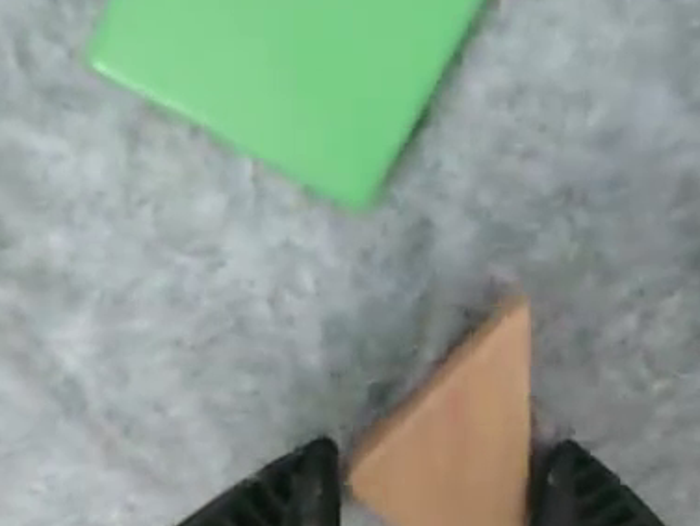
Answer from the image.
Input: From the camera's point of view, is the green square at x=298, y=28 more than 6.7 centimetres away?
Output: yes
Input: depth from camera for the tan triangle at x=453, y=456
(in centimeters) Just the number.
Output: 11.2
Input: Not the pixel distance, the real one: how far is the green square at x=298, y=28 from the tan triangle at x=453, y=456? (in centimeters) Just the number.
Output: 5.8
Input: How far is pixel x=106, y=316 from where the picture was taken? (in centimeters) Just the number.
Output: 11.3
Input: For the log: distance between pixel x=91, y=393 and pixel x=106, y=316? (in centimeters) Just the number.
Output: 1.1
Input: How far into the scene is pixel x=392, y=106, counting from the camera? (in centimeters) Just the number.
Output: 9.8
Input: distance from camera to pixel x=409, y=192? (in centimeters) Just the number.
Output: 10.9
